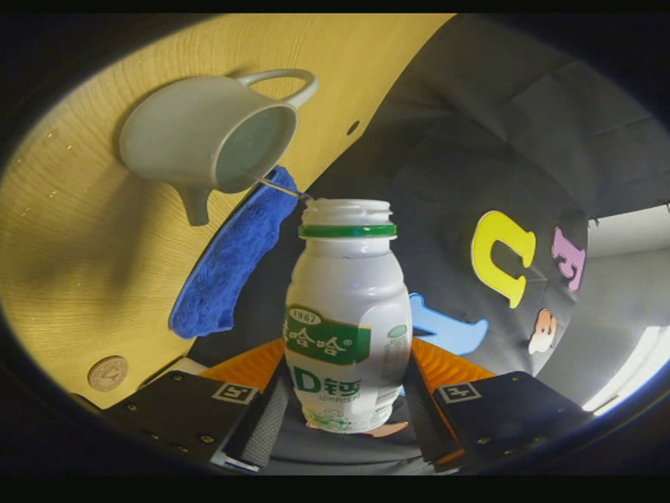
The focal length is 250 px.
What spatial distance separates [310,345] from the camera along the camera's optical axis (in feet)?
0.302

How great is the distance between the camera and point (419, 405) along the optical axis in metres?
0.080

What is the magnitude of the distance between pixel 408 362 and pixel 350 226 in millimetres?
81

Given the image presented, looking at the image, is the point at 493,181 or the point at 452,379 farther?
the point at 493,181

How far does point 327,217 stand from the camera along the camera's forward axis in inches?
3.60

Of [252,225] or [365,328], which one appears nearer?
[365,328]

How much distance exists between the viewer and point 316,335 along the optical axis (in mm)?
90

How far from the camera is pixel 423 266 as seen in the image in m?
0.598

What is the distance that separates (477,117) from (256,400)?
101.3 cm

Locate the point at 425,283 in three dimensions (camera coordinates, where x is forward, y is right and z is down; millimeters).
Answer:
(579, 225, 86)

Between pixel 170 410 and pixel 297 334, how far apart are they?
62 mm

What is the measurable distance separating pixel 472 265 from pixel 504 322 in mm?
218

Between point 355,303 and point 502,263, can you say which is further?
point 502,263

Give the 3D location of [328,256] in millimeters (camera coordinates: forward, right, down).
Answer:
(92, -2, 2)

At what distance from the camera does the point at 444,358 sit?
0.338 feet

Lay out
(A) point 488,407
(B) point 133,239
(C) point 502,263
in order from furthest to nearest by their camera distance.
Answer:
(C) point 502,263, (B) point 133,239, (A) point 488,407

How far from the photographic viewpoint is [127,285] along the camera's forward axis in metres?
0.145

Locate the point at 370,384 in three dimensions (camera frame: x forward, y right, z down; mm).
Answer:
(95, 16, 66)

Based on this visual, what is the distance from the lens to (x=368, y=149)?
0.745 metres

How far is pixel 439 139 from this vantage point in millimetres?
705

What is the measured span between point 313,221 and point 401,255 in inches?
21.34

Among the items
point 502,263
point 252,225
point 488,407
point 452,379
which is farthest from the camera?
point 502,263

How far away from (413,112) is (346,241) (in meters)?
0.860
